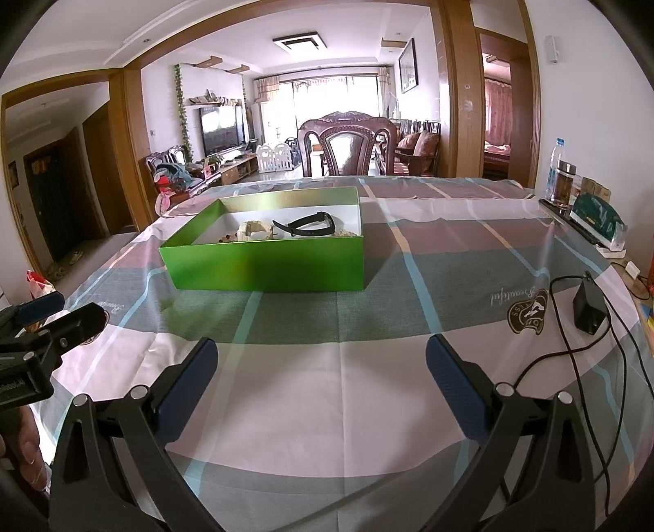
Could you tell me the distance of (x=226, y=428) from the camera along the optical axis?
16.4cm

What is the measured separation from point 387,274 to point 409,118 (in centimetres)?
445.3

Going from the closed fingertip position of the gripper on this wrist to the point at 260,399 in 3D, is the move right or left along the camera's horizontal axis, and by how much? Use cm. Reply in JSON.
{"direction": "left", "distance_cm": 5.5}

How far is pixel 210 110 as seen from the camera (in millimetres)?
3626

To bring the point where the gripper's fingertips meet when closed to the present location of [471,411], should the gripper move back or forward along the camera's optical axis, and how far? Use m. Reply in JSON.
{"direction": "back", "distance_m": 0.071}

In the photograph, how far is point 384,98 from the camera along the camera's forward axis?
183.46 inches

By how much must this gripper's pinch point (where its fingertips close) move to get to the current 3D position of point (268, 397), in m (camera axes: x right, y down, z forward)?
(-0.048, 0.076, 0.063)

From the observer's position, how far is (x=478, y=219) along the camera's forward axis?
1.492 feet

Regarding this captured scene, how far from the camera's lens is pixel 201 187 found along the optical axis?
2.982 m

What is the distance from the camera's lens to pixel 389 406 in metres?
0.176

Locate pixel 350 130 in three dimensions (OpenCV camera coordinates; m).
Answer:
(0.117, -0.599, 0.996)

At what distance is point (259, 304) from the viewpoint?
0.972ft

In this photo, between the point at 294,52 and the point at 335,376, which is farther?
the point at 294,52

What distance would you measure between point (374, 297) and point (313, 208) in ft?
0.748

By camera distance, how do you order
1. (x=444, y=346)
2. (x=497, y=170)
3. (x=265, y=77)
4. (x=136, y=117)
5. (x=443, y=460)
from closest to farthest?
1. (x=444, y=346)
2. (x=443, y=460)
3. (x=136, y=117)
4. (x=497, y=170)
5. (x=265, y=77)

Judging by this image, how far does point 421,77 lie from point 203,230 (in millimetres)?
3727

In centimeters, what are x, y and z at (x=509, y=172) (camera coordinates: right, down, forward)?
(242.8, -122.9, 246.5)

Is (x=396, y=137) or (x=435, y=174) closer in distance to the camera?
(x=396, y=137)

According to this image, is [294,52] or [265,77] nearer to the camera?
[294,52]

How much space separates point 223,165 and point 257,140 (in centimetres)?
188.5

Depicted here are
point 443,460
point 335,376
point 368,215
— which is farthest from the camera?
point 368,215

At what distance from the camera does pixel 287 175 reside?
434.3 centimetres

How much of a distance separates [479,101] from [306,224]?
87.31 inches

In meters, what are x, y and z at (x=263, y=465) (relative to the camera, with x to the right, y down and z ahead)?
(-0.045, 0.146, 0.139)

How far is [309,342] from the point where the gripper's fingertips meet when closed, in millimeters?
121

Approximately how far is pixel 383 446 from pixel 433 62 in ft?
11.015

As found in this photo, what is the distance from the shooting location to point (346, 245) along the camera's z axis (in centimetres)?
26.8
